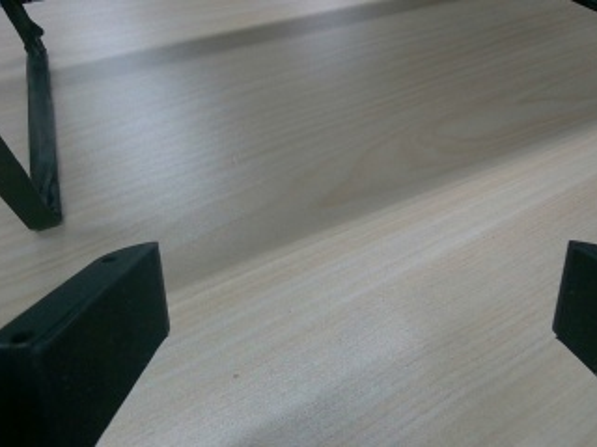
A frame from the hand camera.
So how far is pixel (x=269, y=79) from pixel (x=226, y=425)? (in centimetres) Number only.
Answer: 21.9
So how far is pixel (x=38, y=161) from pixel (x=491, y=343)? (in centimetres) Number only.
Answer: 23.7
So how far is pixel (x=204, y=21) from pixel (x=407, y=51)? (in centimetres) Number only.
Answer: 16.9
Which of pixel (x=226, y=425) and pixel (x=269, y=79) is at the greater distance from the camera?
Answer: pixel (x=269, y=79)
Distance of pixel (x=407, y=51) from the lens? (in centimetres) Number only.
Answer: 29.9
